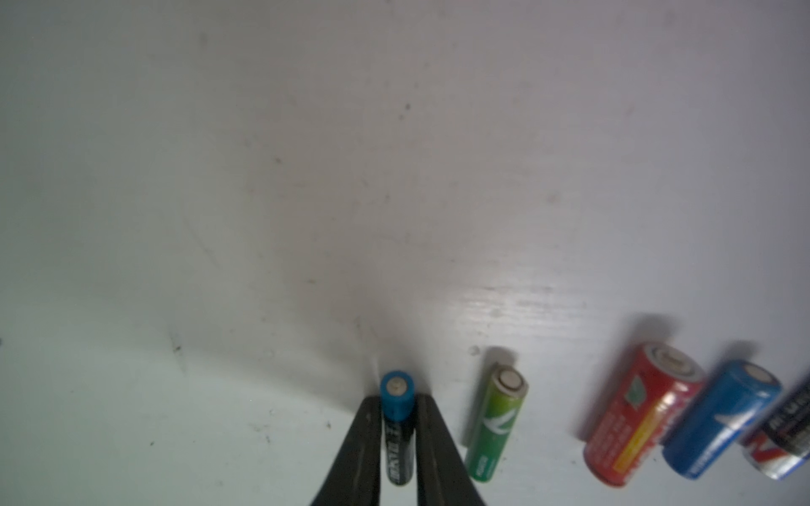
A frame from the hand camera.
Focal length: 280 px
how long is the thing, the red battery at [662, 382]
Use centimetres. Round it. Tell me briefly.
Looks like 5 cm.
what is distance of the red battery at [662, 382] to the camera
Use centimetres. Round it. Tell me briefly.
Approximately 7 cm.
